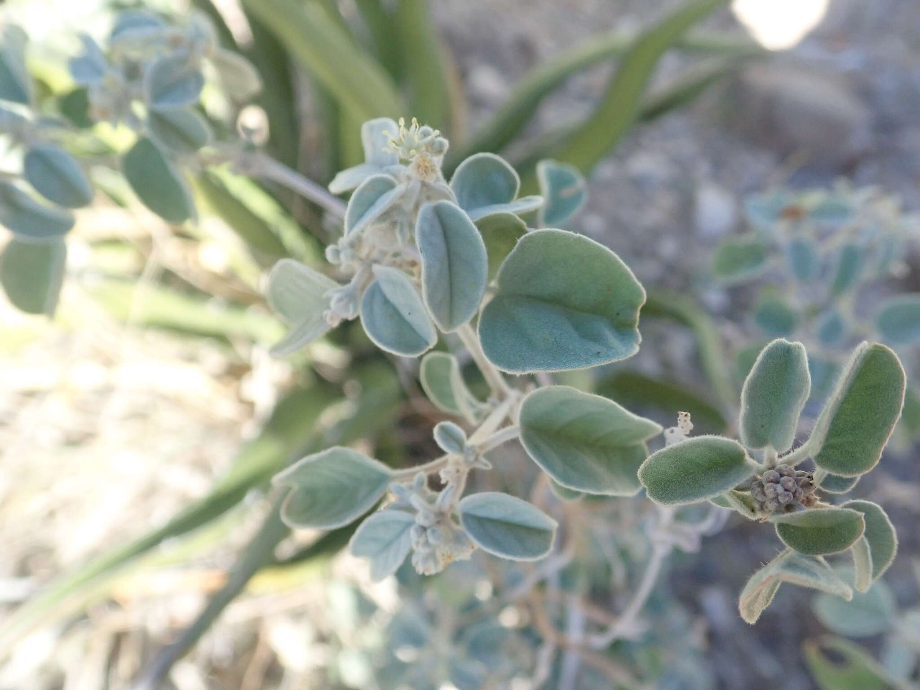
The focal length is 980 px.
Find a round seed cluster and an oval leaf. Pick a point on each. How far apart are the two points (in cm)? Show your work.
Round seed cluster: pixel (783, 489), depth ≈ 16.4 cm
Oval leaf: pixel (560, 305), depth ≈ 17.8 cm
Difference across the image ≈ 4.8 cm
Depth difference = 17.8 − 16.4 = 1.4 cm
Total distance = √(difference across the image² + depth difference²) = √(4.8² + 1.4²) = 5.0 cm
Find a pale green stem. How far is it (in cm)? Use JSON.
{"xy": [483, 361], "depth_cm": 19.7}
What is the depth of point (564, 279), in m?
0.175
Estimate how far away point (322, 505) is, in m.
0.206
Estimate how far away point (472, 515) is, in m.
0.192
